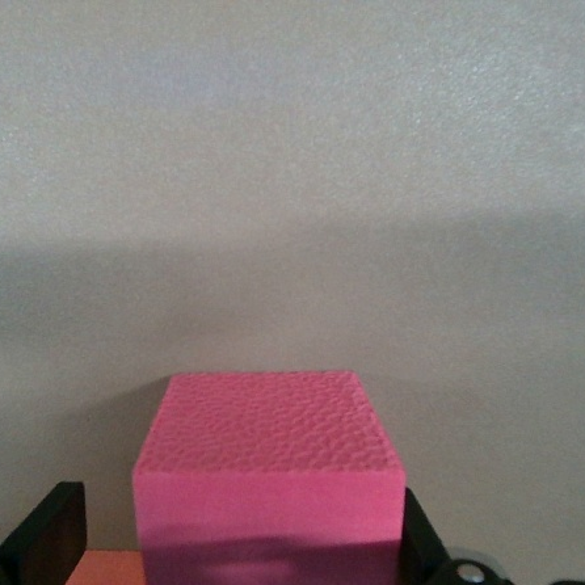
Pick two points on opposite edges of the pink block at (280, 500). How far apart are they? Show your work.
True size ≈ 6.1 cm
Edges: (135, 500), (402, 500)
Size in pixels = 402 - 135 = 267 px
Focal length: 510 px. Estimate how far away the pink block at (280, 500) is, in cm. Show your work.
Depth = focal length · true size / size in pixels = 510 · 6.1 / 267 = 11.7 cm
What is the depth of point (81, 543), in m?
0.149
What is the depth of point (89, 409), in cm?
16.5
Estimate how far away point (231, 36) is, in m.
0.140
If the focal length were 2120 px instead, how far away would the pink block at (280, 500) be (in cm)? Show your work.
Depth = focal length · true size / size in pixels = 2120 · 6.1 / 267 = 48.4 cm
